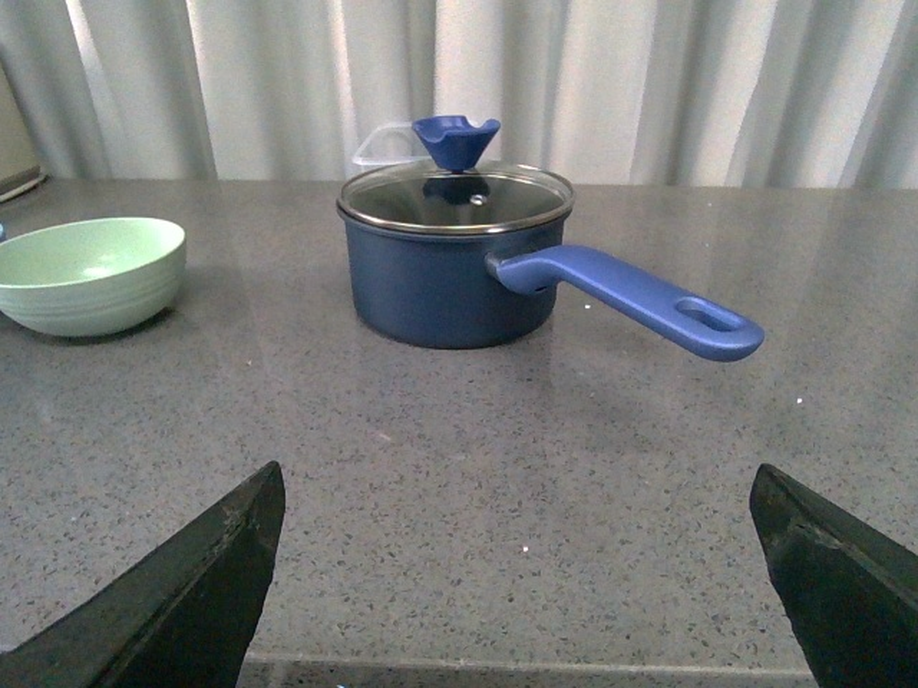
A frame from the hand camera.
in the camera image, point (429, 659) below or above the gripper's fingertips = below
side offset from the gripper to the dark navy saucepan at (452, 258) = 13 mm to the left
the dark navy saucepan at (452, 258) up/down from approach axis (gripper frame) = 58 mm down
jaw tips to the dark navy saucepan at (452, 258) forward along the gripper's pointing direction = 260 mm
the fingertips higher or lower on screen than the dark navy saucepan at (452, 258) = lower
